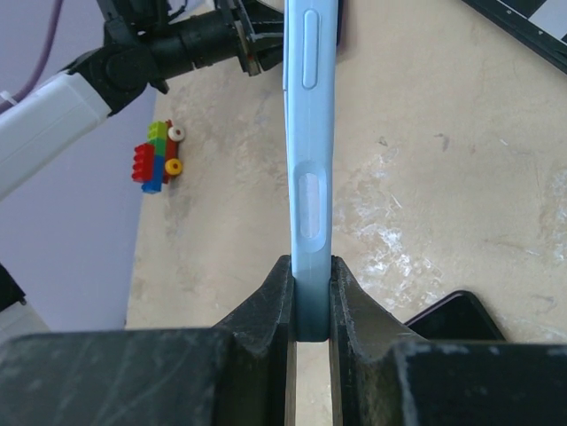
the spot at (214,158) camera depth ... 64.2cm.
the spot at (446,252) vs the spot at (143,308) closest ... The spot at (446,252).
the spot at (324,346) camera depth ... 42.5cm.
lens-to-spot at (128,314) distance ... 76.6cm.
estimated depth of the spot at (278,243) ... 50.3cm.
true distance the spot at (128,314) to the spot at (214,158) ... 36.3cm.
